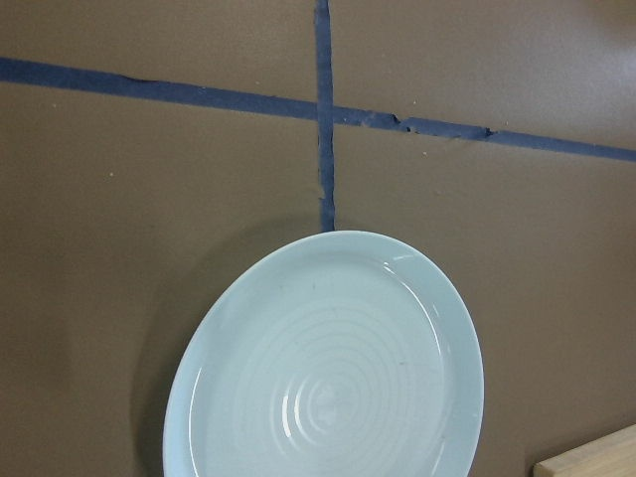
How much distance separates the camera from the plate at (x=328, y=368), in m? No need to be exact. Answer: 0.25 metres.
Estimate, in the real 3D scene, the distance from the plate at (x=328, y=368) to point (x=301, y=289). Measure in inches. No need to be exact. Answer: It comes to 2 inches.
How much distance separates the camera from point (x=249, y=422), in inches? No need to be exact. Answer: It's roughly 9 inches from the lens.
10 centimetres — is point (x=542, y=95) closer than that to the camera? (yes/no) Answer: No.
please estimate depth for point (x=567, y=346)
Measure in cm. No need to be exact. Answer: Depth: 35 centimetres.
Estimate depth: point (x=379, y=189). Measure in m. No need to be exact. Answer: The depth is 0.27 metres.
